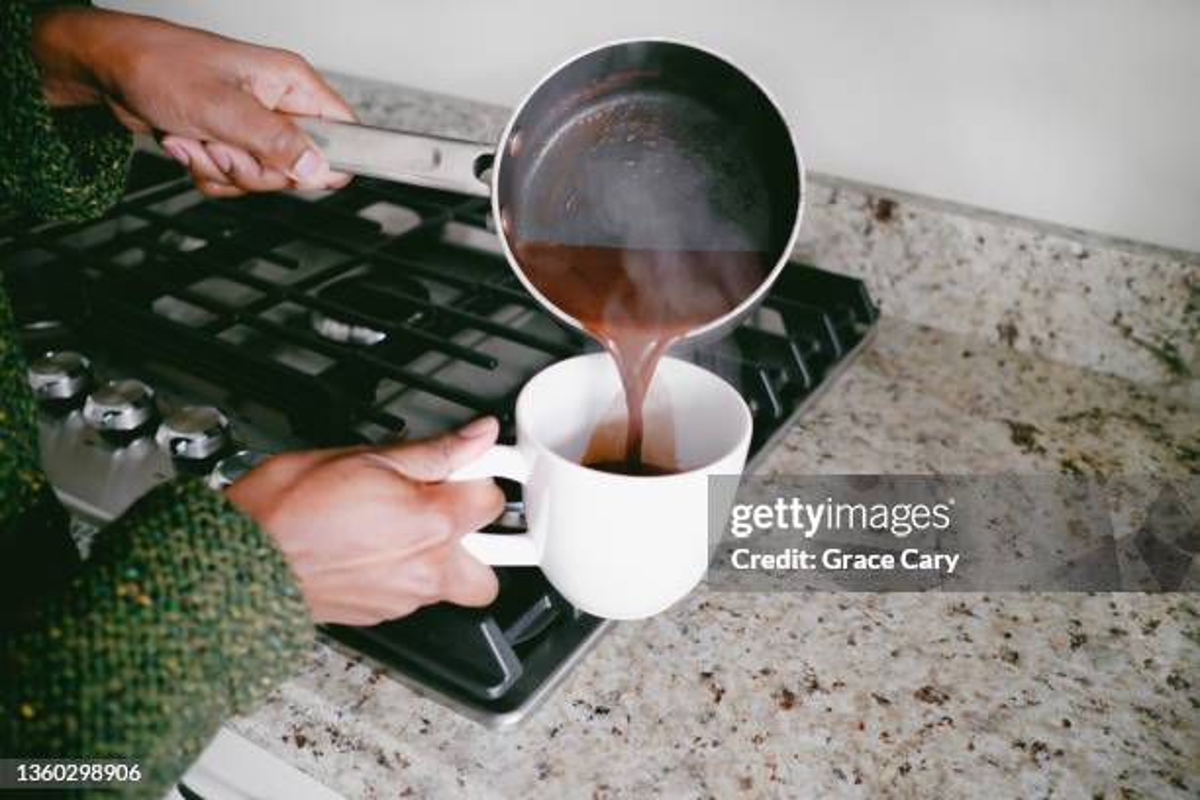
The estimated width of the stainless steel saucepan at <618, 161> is 13.0 cm.
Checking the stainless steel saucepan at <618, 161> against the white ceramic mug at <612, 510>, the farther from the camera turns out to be the stainless steel saucepan.
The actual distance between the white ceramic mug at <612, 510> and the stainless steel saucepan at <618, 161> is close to 18.1 cm.
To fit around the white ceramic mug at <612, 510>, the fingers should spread 10.4 cm.
